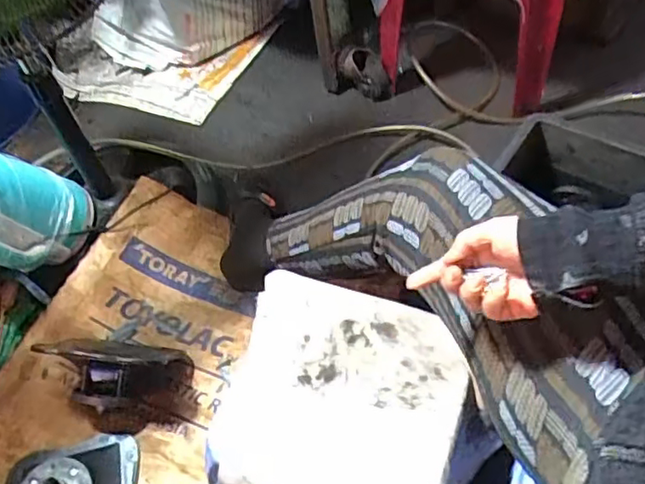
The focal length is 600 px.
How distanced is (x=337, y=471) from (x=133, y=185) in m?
0.722

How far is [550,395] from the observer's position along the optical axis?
533mm

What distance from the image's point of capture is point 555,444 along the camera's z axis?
0.517 meters

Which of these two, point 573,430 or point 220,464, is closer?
point 573,430

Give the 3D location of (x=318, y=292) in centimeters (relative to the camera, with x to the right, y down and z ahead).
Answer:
(-0.5, 5.9, 71.3)

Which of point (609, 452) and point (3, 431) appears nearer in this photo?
point (609, 452)

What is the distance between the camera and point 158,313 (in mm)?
1017

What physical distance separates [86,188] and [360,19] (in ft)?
2.157

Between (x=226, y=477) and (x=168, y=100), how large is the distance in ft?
3.347

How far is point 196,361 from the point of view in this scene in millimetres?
949

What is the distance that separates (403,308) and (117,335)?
526mm

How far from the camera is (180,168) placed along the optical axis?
3.936 feet

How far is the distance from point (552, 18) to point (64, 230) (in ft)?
3.422

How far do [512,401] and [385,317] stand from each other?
174 mm

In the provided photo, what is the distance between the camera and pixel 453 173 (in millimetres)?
657

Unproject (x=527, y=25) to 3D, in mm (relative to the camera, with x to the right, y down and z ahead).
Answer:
(414, -437, 1236)

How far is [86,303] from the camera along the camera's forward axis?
0.993m

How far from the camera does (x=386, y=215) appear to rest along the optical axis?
0.704 metres

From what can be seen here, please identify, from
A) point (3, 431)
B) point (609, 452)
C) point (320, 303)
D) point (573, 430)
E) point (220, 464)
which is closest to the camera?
point (609, 452)

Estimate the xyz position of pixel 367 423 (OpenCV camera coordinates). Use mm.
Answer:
(45, 182, 617)

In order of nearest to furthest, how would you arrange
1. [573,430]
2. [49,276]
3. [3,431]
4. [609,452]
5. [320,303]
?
[609,452] < [573,430] < [320,303] < [3,431] < [49,276]

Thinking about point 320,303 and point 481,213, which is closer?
point 481,213

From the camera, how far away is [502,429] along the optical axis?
22.90 inches
